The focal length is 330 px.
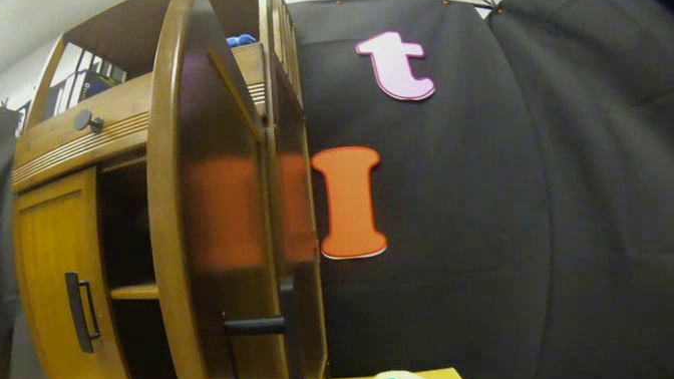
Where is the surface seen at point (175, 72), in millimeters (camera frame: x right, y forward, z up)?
(-63, 113, 59)

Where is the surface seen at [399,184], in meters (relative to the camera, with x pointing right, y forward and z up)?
(0.172, 0.878, 0.018)

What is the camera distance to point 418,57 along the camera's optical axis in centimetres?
93.8

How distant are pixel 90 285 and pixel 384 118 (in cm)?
84.2

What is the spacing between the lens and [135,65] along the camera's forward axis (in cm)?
88.2

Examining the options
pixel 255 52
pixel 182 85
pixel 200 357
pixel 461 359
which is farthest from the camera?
pixel 461 359

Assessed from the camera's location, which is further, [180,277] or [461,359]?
[461,359]

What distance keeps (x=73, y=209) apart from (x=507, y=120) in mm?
1092

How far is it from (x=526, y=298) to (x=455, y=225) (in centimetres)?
32.3

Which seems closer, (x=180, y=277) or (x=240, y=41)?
(x=180, y=277)

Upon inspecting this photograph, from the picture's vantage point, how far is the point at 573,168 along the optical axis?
2.431 feet

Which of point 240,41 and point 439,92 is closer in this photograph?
point 240,41

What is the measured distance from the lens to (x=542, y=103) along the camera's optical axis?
0.814 m

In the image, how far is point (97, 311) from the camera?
393 millimetres

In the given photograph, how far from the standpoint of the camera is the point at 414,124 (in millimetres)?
900

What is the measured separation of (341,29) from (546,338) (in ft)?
4.088

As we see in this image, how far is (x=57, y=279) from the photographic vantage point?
403 mm

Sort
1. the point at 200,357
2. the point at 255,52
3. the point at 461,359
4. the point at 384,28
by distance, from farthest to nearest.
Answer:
the point at 384,28 > the point at 461,359 > the point at 255,52 > the point at 200,357

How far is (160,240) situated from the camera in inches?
4.00

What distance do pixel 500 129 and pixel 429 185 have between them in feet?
1.019

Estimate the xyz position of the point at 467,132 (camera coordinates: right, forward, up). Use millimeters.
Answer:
(379, 883, 205)

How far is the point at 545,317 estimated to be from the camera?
0.734m

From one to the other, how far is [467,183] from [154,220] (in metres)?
0.872
